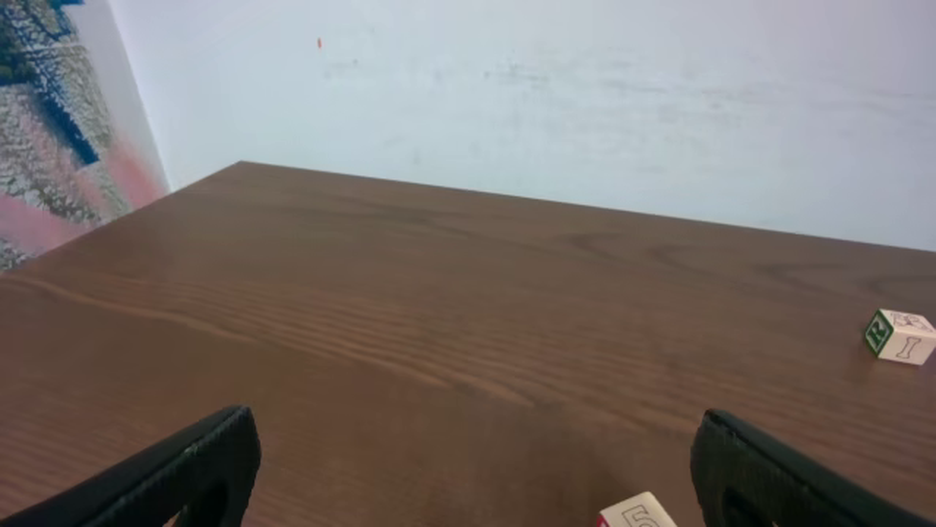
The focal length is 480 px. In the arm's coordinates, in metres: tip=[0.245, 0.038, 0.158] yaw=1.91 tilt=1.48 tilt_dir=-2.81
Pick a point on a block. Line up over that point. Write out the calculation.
Block: at (898, 334)
Going straight down, the gripper lands: below the picture
Offset right in the picture ≈ 0.332 m
Offset up in the picture ≈ 0.216 m
Picture right, in the arm's axes = (cos(yaw), sin(yaw)) = (cos(1.91), sin(1.91)) = (-0.333, 0.943)
Picture up, in the arm's axes = (-sin(yaw), cos(yaw)) = (-0.943, -0.333)
Move = offset right * picture right + offset up * picture up = 0.332 * (-0.333, 0.943) + 0.216 * (-0.943, -0.333) = (-0.314, 0.241) m
Goal = tip + move = (0.245, 0.038) + (-0.314, 0.241) = (-0.069, 0.279) m
Length of the move = sqrt((-0.314)^2 + 0.241^2) = 0.396 m
Lined up before moving (within 0.02 m)? 0.396 >= 0.02, so no
